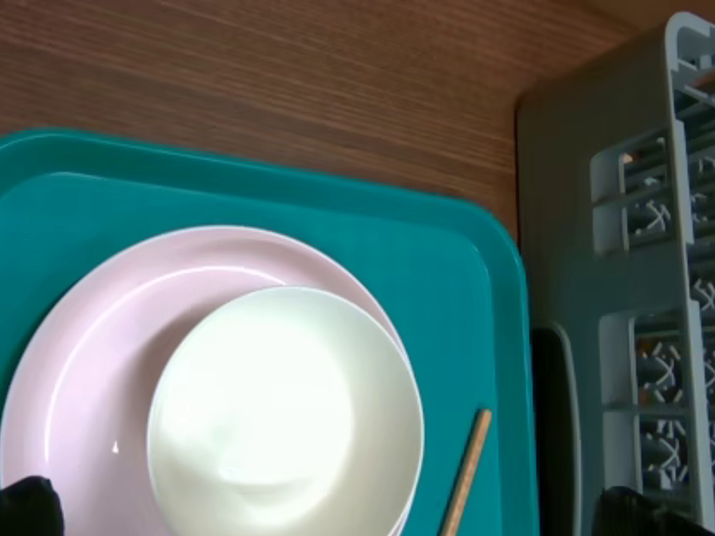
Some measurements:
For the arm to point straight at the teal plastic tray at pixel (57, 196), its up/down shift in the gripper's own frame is 1.0 cm up.
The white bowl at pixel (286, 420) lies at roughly 26.8 cm from the camera.
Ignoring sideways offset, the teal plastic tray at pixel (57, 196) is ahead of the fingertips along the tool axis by 16.9 cm.
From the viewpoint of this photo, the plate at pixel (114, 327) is 23.6 cm away.
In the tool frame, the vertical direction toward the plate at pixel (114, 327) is down.
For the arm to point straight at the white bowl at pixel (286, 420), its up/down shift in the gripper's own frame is 9.3 cm down.
